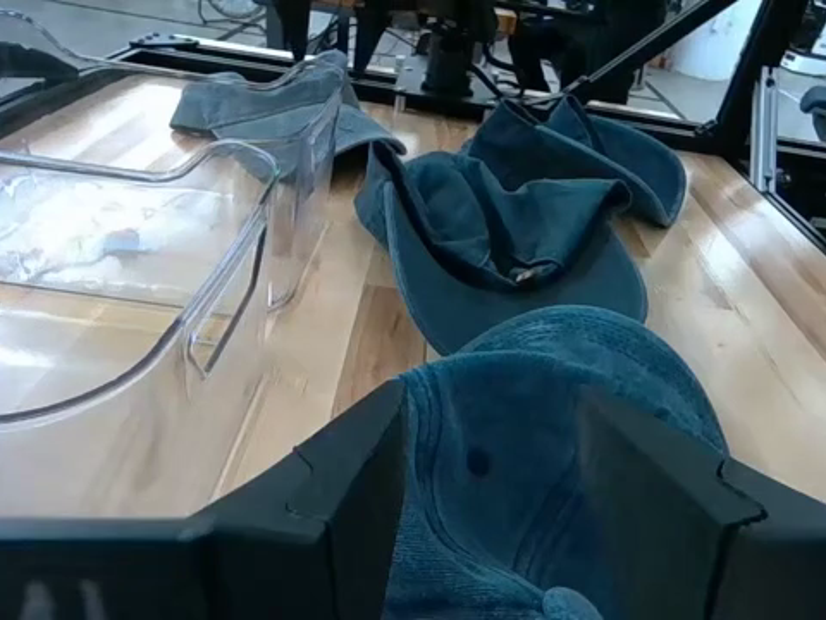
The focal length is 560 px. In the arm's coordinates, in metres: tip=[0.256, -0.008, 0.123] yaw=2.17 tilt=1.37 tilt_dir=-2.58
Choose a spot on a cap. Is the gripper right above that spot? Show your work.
Cap: at (560, 429)
Going straight down, the gripper lands at: (460, 586)
Gap right in the picture ≈ 0.038 m
Gap up in the picture ≈ 0.068 m
Picture right, in the arm's axes = (cos(yaw), sin(yaw)) = (cos(2.17), sin(2.17)) = (-0.564, 0.826)
Picture up, in the arm's axes = (-sin(yaw), cos(yaw)) = (-0.826, -0.564)
Move = gap right × picture right + gap up × picture up = 0.038 × (-0.564, 0.826) + 0.068 × (-0.826, -0.564) = (-0.078, -0.007) m
Goal = tip + move = (0.256, -0.008) + (-0.078, -0.007) = (0.178, -0.015) m
Length of the move = √((-0.078)² + (-0.007)²) = 0.078 m
Lined up (within 0.02 m)? 0.078 ≥ 0.02, so no
